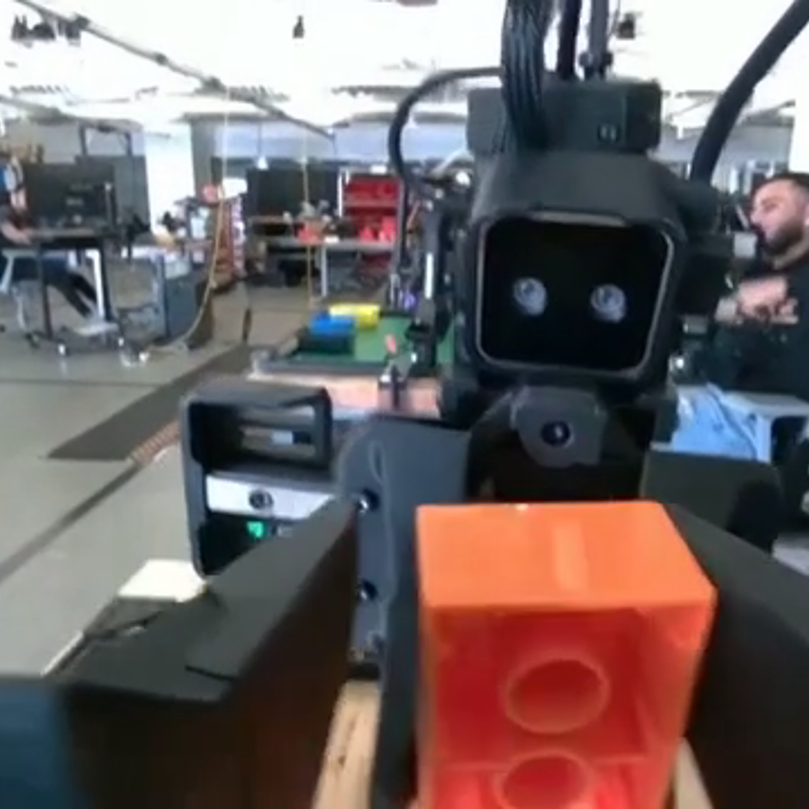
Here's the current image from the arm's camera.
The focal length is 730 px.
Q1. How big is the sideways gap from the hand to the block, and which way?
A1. right 0.3 cm

